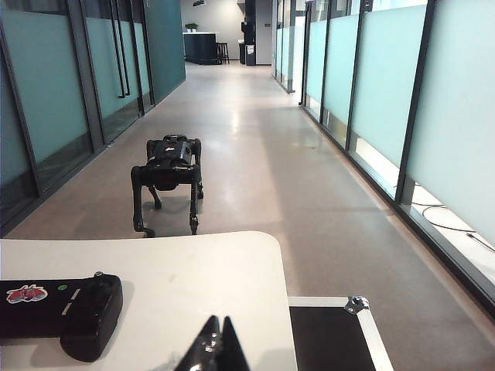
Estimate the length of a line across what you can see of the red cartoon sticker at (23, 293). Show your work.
Actual size ≈ 4.4 cm
Edge pixels: (8, 295), (46, 291)
Size in pixels = √((46 - 8)² + (295 - 291)²) = 38 px
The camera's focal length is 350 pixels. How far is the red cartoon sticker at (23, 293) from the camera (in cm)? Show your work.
Distance from the camera = focal length × actual size / size in pixels = 350 × 4.4 / 38 = 40.5 cm
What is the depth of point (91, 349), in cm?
36.3
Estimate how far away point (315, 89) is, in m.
4.167
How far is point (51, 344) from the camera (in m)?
0.391
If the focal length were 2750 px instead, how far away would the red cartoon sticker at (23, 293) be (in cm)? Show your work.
Distance from the camera = focal length × actual size / size in pixels = 2750 × 4.4 / 38 = 318.4 cm
